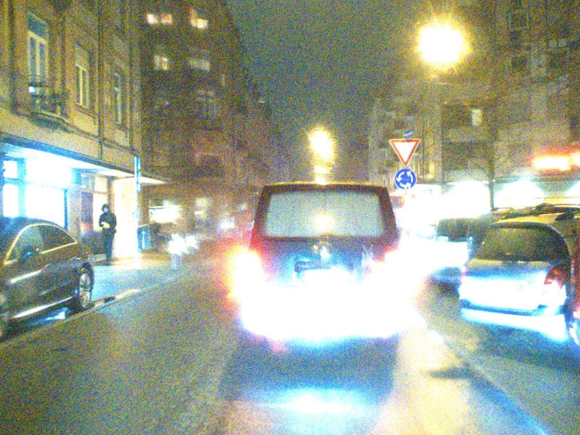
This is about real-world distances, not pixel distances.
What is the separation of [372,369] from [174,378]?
2082 mm

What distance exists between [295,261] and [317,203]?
0.65 metres

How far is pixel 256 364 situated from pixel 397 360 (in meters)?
1.59

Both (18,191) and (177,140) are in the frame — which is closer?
(18,191)

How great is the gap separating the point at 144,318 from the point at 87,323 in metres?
0.90

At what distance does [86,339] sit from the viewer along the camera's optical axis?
905 centimetres

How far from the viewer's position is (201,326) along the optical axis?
10.2 meters

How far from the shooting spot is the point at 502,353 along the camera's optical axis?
7851 mm

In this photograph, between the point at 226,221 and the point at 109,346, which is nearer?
the point at 109,346

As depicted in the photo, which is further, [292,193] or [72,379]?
[292,193]

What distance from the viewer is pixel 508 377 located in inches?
284

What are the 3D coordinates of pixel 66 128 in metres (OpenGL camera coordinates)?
(-6.78, 2.58, -21.35)

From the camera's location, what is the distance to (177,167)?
172 feet

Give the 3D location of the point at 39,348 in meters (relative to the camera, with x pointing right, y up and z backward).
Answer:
(-3.03, -1.52, -8.50)

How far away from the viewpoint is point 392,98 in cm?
1810

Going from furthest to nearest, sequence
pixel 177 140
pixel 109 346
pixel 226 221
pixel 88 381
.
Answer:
pixel 226 221 > pixel 177 140 > pixel 109 346 > pixel 88 381

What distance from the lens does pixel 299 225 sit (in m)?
7.55

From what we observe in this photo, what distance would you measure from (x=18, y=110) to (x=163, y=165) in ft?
113

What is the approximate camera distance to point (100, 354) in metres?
7.99

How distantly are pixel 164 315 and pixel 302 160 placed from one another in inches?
192

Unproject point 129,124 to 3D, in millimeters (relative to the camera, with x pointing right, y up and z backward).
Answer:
(-6694, 3704, -29143)

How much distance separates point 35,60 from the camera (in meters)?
20.6

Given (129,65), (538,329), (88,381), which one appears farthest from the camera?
(129,65)
